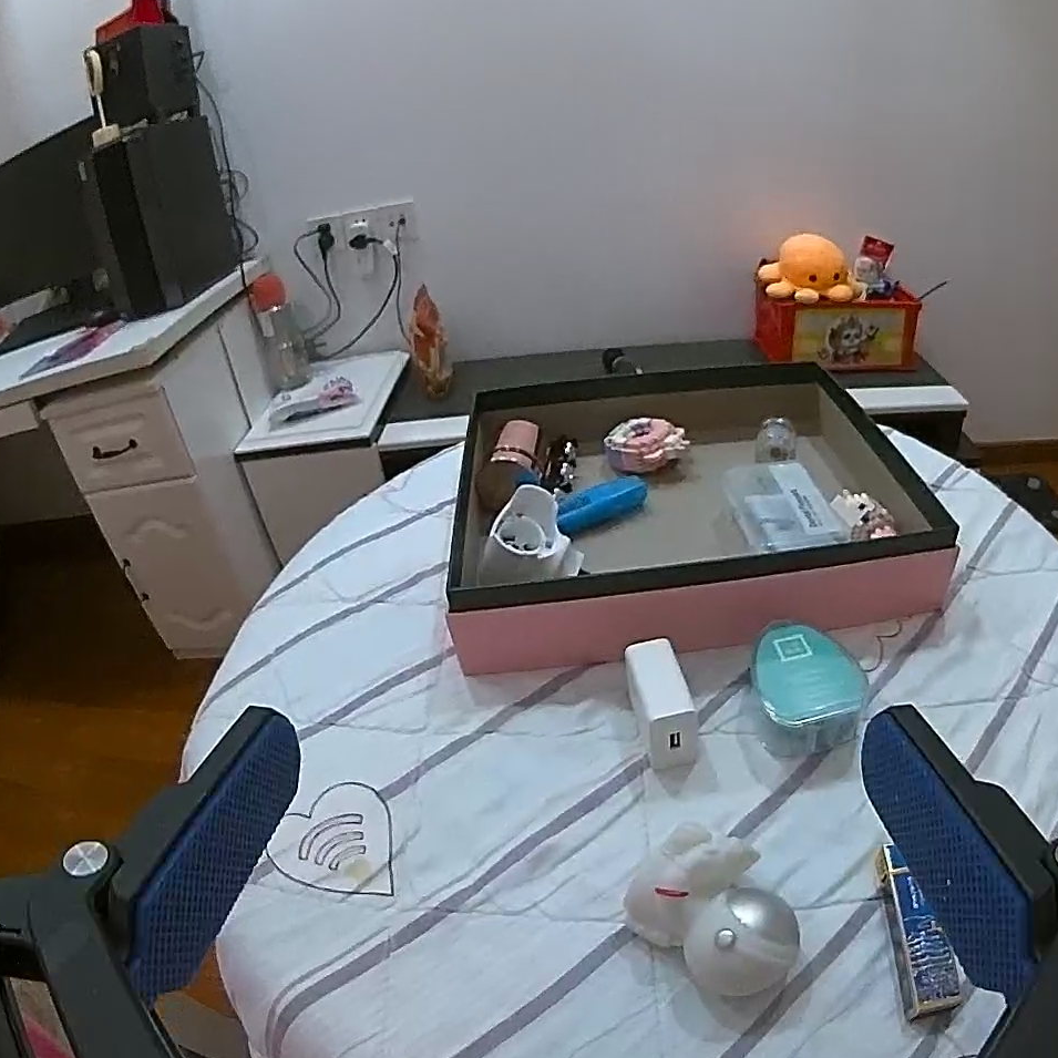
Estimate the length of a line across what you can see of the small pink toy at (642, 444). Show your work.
Real span ≈ 5.8 cm
Edges: (609, 461), (678, 427)
Apparent span = √((678 - 609)² + (461 - 427)²) = 77 px
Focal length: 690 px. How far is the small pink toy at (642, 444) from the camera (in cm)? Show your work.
Distance = focal length · real span / apparent span = 690 · 5.8 / 77 = 52.0 cm
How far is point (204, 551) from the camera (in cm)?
118.9
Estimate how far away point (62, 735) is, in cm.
118.5
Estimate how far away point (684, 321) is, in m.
1.504
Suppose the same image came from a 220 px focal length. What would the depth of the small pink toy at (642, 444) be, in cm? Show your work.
Distance = focal length · real span / apparent span = 220 · 5.8 / 77 = 16.6 cm
